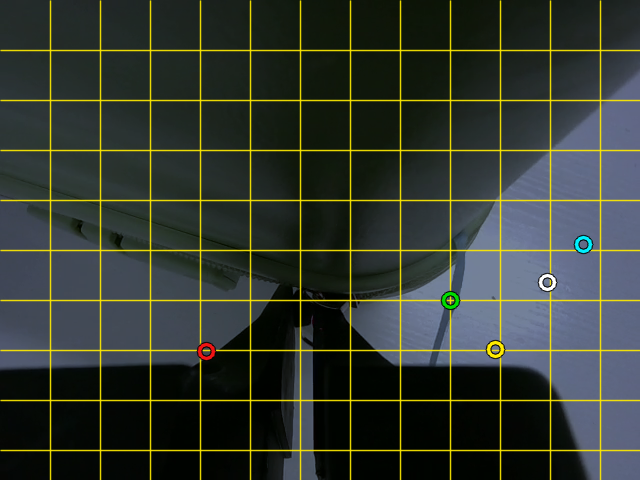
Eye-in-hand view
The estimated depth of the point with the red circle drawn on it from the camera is 215 millimeters.
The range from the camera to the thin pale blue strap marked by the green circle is 220 millimeters.
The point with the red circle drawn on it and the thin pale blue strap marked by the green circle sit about 140 millimeters from each other.
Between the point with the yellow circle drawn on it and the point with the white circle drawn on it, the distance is 52 millimeters.
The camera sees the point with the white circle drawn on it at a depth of 228 millimeters.
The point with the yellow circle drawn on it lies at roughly 217 millimeters from the camera.
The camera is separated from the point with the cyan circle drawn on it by 234 millimeters.
